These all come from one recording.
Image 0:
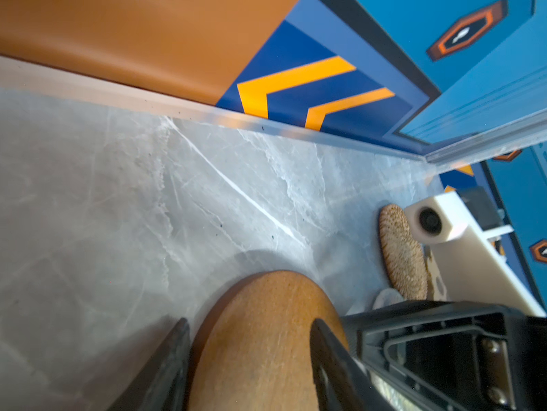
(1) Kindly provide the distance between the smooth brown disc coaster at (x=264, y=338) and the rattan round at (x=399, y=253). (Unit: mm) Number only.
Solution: 206
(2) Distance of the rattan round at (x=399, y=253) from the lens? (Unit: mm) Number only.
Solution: 263
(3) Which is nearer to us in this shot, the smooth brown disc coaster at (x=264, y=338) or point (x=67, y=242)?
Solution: point (x=67, y=242)
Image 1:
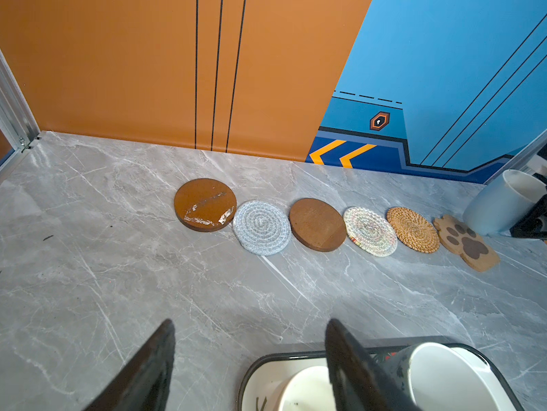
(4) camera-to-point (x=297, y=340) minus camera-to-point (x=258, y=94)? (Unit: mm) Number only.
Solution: -153
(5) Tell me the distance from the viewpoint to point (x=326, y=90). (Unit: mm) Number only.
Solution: 480
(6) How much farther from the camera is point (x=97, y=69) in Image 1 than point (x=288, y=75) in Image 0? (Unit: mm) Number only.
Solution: 217
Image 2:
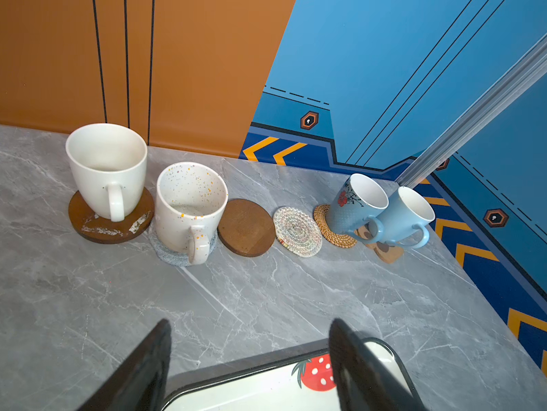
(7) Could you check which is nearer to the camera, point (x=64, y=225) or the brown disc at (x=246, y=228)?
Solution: point (x=64, y=225)
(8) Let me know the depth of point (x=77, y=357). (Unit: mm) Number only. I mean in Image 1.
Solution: 232
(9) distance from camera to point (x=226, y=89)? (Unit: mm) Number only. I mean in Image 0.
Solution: 156
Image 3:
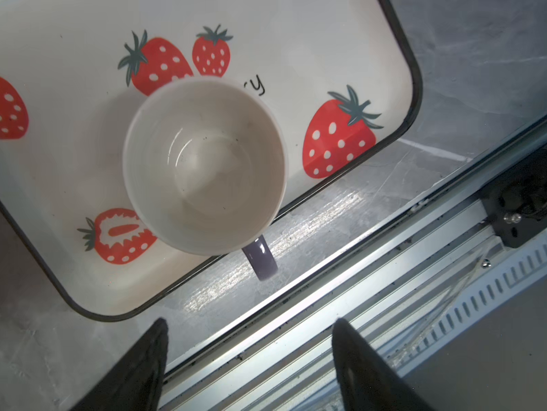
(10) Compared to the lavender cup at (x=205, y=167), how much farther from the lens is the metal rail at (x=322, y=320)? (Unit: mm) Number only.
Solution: 50
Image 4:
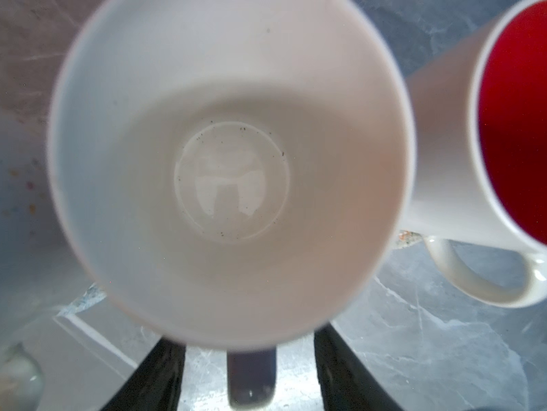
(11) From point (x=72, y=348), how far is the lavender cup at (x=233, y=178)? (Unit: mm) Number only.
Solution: 138
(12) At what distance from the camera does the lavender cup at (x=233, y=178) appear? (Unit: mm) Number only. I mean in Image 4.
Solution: 134
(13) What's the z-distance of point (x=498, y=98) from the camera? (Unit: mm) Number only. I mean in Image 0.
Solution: 338
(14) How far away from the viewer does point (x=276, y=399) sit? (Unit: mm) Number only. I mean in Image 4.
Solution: 157
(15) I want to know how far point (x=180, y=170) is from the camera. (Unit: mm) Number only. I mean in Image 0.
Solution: 114
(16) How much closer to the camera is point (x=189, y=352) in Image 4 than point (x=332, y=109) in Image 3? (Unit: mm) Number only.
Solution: 74
